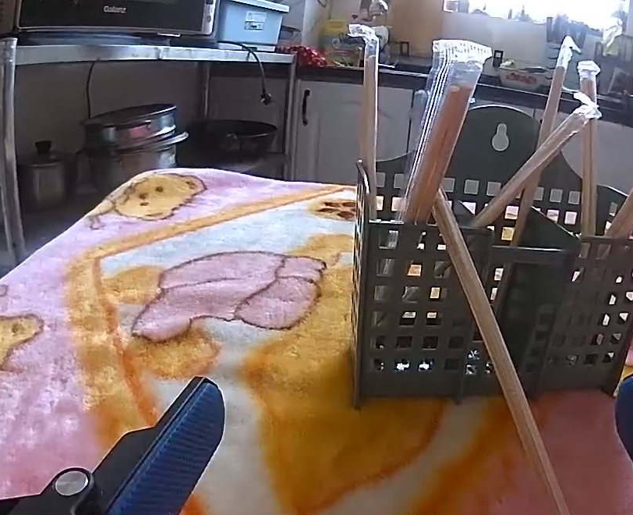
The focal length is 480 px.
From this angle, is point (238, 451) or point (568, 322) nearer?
point (238, 451)

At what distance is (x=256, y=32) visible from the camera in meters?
1.416

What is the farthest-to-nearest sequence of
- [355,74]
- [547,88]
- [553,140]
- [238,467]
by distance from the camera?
[547,88] > [355,74] > [238,467] > [553,140]

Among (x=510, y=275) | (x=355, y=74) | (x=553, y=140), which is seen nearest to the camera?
(x=553, y=140)

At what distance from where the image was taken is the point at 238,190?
65.8 centimetres

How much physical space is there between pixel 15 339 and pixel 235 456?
196mm

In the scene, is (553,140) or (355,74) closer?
(553,140)

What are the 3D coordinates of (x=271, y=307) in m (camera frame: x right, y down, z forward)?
(-0.034, 0.037, 0.356)

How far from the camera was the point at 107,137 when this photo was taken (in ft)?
3.122

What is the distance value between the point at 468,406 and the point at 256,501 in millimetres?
132

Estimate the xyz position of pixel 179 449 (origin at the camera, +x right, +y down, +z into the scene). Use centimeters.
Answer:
(-3.0, 3.9, 9.2)

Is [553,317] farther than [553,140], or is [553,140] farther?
[553,317]

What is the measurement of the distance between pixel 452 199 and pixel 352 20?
6.462 ft

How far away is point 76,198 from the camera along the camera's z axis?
3.375 ft

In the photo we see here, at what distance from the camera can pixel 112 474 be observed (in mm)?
75

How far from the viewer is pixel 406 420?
9.67 inches

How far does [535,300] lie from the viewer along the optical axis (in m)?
0.238

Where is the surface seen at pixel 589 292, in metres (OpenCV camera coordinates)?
(0.150, 0.020, 0.235)

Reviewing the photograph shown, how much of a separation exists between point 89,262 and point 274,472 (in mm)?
299

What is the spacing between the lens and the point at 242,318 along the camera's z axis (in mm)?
340

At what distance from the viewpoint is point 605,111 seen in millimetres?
1319

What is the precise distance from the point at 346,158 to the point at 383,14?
0.608 m

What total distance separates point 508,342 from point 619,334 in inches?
2.92
